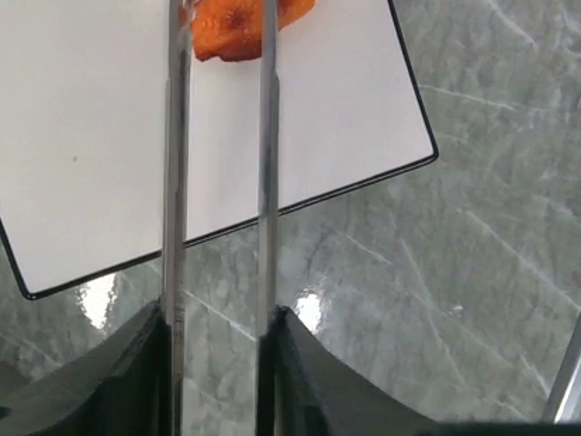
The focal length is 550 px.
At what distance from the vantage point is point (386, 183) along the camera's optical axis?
30.4 centimetres

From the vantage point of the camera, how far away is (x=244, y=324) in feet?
0.98

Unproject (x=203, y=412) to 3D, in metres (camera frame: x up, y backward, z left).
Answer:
(-0.109, -0.300, 0.049)

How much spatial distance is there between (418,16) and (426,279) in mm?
140

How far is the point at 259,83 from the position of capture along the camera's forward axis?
10.76 inches

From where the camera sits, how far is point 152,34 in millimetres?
265

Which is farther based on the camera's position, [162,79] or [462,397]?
[462,397]

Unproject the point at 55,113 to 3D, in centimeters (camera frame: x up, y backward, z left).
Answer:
(5.0, -25.8, 11.3)

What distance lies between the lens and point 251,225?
11.50 inches

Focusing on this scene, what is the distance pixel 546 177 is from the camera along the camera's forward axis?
31.9 cm

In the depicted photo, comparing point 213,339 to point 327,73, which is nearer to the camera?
point 327,73

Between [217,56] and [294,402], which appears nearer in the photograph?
[294,402]

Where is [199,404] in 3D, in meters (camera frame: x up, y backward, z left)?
(-0.104, -0.299, 0.051)

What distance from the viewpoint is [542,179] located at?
1.045 feet

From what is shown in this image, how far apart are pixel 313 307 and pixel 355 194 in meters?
0.07

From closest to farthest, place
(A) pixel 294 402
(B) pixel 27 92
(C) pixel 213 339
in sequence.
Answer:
(A) pixel 294 402
(B) pixel 27 92
(C) pixel 213 339

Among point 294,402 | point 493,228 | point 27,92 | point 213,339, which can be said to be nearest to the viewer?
point 294,402

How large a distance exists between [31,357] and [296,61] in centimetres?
20.7

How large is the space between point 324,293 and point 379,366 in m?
0.05

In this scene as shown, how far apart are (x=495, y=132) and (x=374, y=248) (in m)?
0.09

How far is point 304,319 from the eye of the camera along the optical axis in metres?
0.30

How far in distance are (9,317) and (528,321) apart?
0.952ft

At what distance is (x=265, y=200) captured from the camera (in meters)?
0.28
